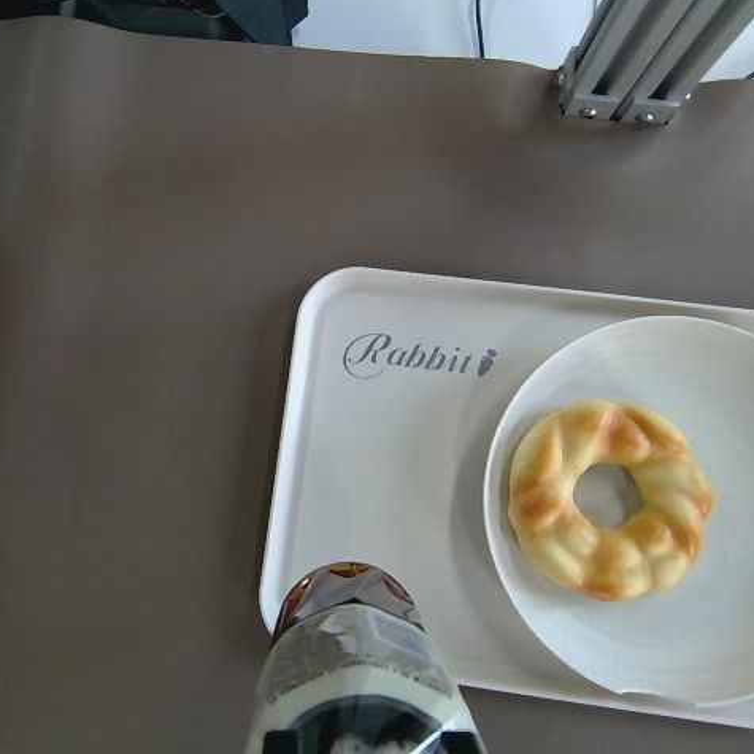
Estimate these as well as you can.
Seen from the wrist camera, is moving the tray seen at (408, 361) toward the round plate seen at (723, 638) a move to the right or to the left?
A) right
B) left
A)
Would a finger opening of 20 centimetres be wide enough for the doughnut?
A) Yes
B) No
A)
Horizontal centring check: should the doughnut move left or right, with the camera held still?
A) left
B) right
A)
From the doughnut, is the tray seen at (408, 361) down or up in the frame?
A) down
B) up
B)
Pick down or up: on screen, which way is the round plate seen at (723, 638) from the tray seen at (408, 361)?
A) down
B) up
A)
